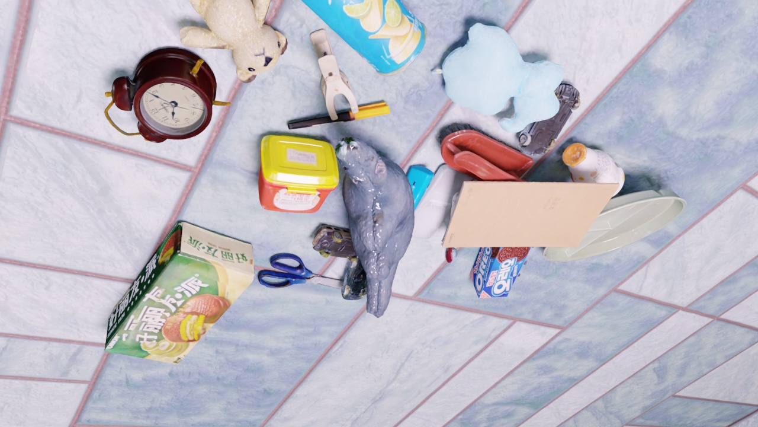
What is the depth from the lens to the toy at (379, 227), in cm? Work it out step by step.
Opposite edges: (344, 137), (382, 315)
True size parallel to the image plane: about 23.4 cm
Size in the image = sqrt((382 - 344)^2 + (315 - 137)^2) = 182 px
Focal length: about 540 px
Depth = focal length * true size / size in the image = 540 * 23.4 / 182 = 69.4 cm
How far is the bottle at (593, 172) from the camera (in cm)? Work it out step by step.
Opposite edges: (561, 157), (624, 179)
True size parallel to the image plane: about 9.7 cm
Size in the image = sqrt((624 - 561)^2 + (179 - 157)^2) = 67 px
Depth = focal length * true size / size in the image = 540 * 9.7 / 67 = 78.2 cm
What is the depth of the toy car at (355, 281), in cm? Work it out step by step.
Opposite edges: (353, 257), (353, 300)
True size parallel to the image plane: about 6.8 cm
Size in the image = 300 - 257 = 43 px
Depth = focal length * true size / size in the image = 540 * 6.8 / 43 = 85.4 cm
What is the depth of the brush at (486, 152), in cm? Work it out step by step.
Opposite edges: (441, 141), (521, 180)
True size parallel to the image plane: about 11.8 cm
Size in the image = sqrt((521 - 441)^2 + (180 - 141)^2) = 89 px
Depth = focal length * true size / size in the image = 540 * 11.8 / 89 = 71.6 cm
